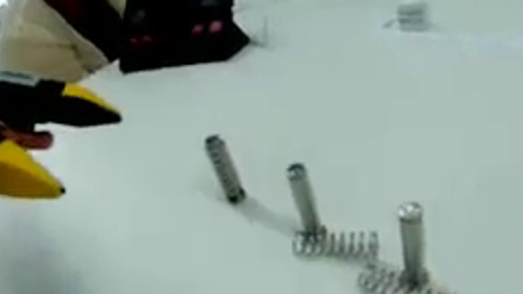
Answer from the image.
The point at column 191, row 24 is 52 millimetres above the table.
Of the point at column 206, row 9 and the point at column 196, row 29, the point at column 206, row 9 is higher.
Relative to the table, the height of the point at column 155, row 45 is 35 millimetres.
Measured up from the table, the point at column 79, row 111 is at 111 millimetres.
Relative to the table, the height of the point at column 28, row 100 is 133 millimetres.
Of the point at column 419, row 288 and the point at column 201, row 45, the point at column 201, row 45 is higher.
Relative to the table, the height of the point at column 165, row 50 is 26 millimetres.
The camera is 205 millimetres above the table.
